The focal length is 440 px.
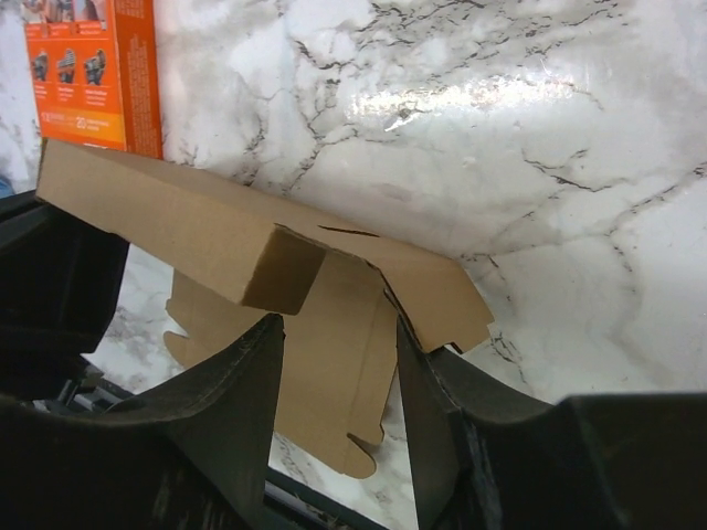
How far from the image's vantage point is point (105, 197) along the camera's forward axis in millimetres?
152

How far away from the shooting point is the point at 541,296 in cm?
16.1

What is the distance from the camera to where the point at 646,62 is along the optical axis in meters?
0.127

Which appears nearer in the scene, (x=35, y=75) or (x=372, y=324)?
(x=372, y=324)

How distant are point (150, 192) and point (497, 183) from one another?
0.398ft

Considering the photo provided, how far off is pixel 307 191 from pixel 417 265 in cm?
9.0

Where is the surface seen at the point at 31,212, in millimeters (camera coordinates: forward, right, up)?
(173, -131, 22)

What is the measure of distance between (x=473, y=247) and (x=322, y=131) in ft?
0.279

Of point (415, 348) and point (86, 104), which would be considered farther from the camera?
point (86, 104)

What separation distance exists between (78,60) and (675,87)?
0.284m

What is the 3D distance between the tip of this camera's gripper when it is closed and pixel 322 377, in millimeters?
89

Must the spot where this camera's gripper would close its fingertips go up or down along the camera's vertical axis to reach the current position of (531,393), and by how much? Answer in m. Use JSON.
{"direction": "down", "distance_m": 0.031}

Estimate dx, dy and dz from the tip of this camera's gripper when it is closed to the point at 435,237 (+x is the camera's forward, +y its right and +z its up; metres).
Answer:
(0.029, 0.039, 0.032)

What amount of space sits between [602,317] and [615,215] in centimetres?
3.6

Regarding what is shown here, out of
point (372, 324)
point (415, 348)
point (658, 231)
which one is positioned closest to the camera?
point (415, 348)

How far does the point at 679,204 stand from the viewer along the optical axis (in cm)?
13.1

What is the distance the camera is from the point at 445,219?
6.83 inches

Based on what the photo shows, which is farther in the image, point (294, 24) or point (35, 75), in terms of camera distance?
point (35, 75)

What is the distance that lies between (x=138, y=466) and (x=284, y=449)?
0.770ft

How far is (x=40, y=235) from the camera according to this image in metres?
0.172

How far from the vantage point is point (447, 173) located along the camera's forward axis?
0.169 metres

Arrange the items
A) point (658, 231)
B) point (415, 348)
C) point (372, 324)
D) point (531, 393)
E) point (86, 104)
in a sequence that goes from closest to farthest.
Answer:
1. point (415, 348)
2. point (658, 231)
3. point (531, 393)
4. point (372, 324)
5. point (86, 104)

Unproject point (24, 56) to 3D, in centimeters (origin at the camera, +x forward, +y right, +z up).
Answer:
(32.3, -24.9, 15.8)

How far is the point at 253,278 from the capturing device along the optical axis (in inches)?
4.82

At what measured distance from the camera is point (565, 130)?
14.3 cm

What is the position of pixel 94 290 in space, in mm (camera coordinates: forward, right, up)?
(198, -121, -11)

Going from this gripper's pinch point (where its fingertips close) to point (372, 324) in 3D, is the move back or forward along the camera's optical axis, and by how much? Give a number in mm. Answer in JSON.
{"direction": "forward", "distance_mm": 56}
